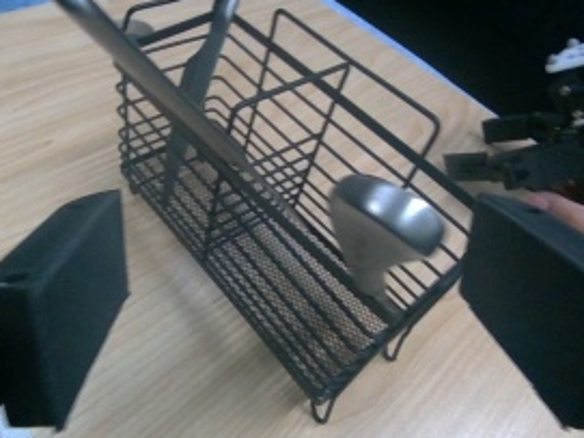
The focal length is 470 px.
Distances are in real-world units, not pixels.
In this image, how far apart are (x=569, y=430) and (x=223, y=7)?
0.328 metres

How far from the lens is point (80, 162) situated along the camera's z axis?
342 mm

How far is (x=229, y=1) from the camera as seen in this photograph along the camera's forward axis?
0.871ft

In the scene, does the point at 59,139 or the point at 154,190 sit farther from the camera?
the point at 59,139

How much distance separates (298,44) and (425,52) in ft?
3.296

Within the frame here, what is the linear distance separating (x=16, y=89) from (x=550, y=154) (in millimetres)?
427

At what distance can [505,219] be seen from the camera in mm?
90

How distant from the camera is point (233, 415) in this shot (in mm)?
259

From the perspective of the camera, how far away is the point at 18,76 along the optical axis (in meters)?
0.384

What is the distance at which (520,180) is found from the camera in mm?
368

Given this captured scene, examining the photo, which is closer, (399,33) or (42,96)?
(42,96)

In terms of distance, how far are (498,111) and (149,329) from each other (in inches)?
50.09

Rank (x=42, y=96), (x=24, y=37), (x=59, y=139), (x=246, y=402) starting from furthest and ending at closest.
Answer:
(x=24, y=37) → (x=42, y=96) → (x=59, y=139) → (x=246, y=402)

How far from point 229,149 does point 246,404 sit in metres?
0.152

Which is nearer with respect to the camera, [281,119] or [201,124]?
[201,124]

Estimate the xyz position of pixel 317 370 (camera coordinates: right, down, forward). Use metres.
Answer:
(0.015, 0.090, 0.284)

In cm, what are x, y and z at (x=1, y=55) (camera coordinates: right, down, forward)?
(-26.4, -14.8, 39.7)

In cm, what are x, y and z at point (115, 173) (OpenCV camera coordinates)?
(-13.4, -3.4, 34.3)

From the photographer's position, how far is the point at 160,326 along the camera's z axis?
0.279m

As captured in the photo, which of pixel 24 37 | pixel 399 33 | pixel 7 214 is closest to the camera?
pixel 7 214

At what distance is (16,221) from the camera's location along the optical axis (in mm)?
299

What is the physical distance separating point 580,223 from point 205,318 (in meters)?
0.286

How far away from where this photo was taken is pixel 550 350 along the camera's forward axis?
79 mm
